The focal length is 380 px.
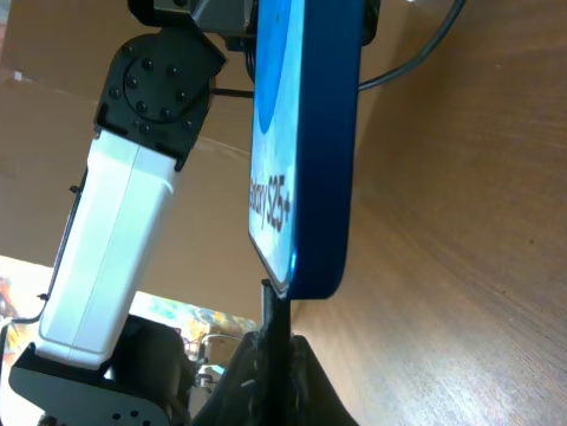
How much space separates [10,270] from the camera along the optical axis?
218.6 cm

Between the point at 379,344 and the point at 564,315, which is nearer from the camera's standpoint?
the point at 564,315

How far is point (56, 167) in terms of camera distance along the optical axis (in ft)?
2.574

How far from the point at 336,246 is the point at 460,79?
59.0 cm

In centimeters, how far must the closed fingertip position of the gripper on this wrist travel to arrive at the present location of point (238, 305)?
88.5

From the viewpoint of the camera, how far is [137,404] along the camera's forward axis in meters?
0.297

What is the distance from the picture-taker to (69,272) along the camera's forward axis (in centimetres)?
27.1

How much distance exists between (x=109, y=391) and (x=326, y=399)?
0.941 ft

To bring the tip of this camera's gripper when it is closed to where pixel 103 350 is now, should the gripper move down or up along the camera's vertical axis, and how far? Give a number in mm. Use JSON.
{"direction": "down", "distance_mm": 72}

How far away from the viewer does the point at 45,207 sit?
808mm

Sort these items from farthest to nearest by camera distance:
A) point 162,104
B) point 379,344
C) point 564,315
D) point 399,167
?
point 399,167, point 379,344, point 564,315, point 162,104

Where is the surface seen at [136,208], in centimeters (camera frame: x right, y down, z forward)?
(-10.1, -0.3, 26.3)

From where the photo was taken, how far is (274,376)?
0.256ft

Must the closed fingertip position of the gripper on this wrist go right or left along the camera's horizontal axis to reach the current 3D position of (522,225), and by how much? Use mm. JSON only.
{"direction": "right", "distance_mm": 237}

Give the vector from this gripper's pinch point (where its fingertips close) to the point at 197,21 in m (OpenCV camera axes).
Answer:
(-0.030, -0.103, 0.042)

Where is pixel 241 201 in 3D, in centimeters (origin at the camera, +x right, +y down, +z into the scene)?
(-9.5, -2.5, 86.9)

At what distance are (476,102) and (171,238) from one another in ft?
2.185

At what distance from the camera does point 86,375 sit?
0.291 metres

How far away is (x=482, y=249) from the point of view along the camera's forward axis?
1.382ft

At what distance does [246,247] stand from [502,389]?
633 mm

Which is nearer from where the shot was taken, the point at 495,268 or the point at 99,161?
the point at 99,161

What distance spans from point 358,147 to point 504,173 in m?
0.460

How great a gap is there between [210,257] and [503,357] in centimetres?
66.4

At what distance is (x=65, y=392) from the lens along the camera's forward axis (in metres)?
0.284

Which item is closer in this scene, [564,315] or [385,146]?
[564,315]

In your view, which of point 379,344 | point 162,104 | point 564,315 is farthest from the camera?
point 379,344

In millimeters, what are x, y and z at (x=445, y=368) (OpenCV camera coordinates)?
(181, 173, 425)
